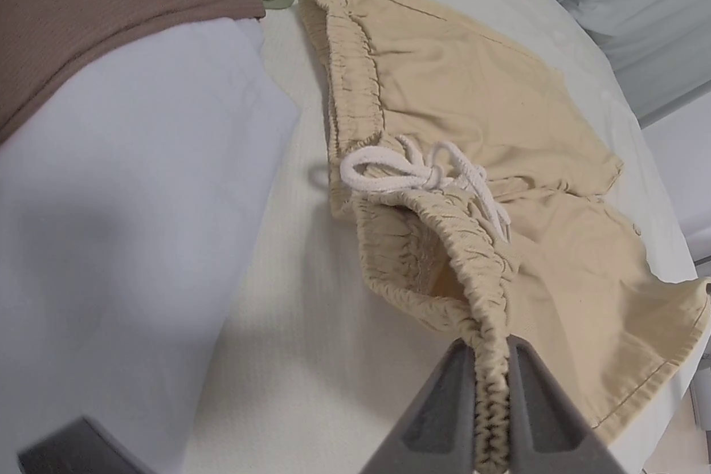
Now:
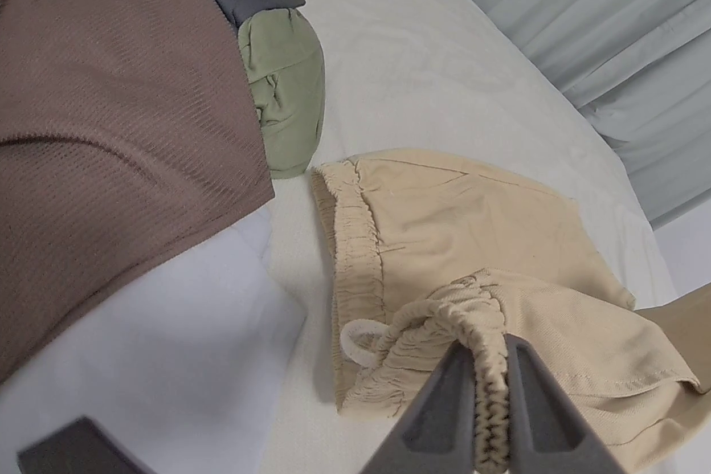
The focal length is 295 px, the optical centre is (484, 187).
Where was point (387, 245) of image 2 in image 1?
[379, 52]
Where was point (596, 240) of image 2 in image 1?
[583, 110]
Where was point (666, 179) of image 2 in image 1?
[652, 77]
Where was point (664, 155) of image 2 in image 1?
[650, 51]
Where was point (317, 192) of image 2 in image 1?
[305, 18]
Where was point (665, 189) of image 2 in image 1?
[650, 88]
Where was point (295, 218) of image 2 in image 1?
[286, 38]
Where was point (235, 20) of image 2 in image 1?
out of view
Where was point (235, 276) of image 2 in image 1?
[231, 53]
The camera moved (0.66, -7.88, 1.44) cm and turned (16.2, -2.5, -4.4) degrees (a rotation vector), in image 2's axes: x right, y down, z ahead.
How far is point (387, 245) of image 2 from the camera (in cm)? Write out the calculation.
In image 1: (379, 52)
Lens distortion: too large to triangulate
Depth ≈ 18.2 cm
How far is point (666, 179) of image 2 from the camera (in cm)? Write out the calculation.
In image 1: (652, 77)
Lens distortion: too large to triangulate
Depth ≈ 172.9 cm
